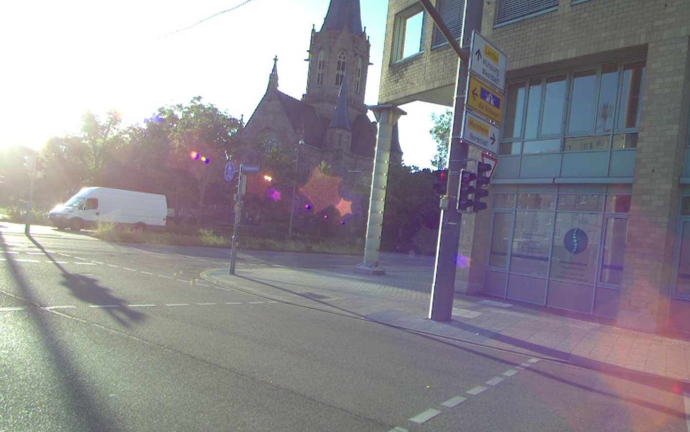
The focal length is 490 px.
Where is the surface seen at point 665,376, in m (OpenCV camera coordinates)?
(4.96, 2.39, 7.11)

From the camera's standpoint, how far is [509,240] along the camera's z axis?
15.0 metres

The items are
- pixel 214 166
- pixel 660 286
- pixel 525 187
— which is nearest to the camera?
pixel 660 286

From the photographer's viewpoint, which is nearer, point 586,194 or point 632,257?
point 632,257

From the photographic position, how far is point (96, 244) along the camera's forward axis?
2077 cm

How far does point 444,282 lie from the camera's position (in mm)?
10448

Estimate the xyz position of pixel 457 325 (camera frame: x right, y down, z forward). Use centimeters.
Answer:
(241, 225, 1015)

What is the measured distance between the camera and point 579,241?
13230 millimetres

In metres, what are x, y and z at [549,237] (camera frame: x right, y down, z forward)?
(6.06, 0.60, 14.01)

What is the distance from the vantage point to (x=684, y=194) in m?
11.4

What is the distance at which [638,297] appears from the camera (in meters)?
11.2

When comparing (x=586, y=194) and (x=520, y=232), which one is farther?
(x=520, y=232)

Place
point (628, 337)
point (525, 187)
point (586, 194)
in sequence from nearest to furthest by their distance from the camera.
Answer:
point (628, 337)
point (586, 194)
point (525, 187)

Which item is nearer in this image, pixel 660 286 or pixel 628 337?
pixel 628 337

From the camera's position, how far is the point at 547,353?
831 cm

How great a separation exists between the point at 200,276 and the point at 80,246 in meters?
6.76

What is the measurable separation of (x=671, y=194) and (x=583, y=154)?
9.38 feet

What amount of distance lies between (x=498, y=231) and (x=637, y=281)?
16.2 feet

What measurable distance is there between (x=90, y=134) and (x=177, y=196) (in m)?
25.4

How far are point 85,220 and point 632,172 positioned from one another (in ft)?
96.2

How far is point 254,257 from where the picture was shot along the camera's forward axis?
25.5 meters

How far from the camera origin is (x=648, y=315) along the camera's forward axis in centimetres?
1103

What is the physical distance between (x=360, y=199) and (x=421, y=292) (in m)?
49.5
